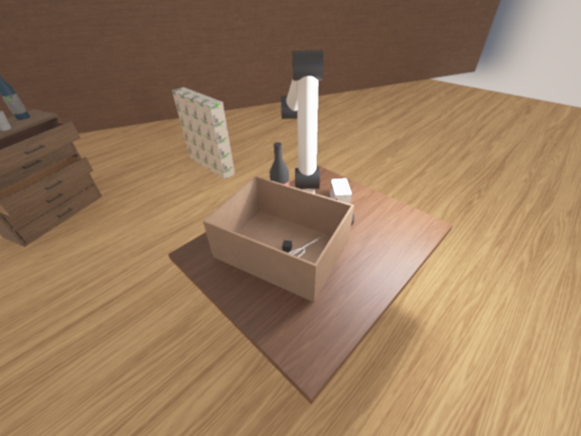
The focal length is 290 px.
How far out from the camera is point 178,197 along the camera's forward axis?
2.39m

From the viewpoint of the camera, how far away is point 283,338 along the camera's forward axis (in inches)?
31.91

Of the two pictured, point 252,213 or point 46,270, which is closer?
point 252,213

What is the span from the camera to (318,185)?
1143mm

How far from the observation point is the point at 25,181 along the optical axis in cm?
202.5

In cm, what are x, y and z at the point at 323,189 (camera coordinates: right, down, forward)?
(15.5, -13.2, 135.2)

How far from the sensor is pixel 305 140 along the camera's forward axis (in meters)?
1.06

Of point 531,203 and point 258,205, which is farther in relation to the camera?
point 531,203

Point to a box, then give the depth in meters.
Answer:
(341, 191), 1.196 meters

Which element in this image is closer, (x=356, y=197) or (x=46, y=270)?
(x=356, y=197)

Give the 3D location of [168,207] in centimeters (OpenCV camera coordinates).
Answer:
(-95.6, -8.2, 229.4)

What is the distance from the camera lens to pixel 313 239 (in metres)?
1.10

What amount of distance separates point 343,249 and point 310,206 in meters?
0.20

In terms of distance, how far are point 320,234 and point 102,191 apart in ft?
7.24

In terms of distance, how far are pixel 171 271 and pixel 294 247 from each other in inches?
42.18

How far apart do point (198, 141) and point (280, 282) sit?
2.02 m

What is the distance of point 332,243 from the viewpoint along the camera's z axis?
87.6 cm

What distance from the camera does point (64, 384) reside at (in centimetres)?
131.5
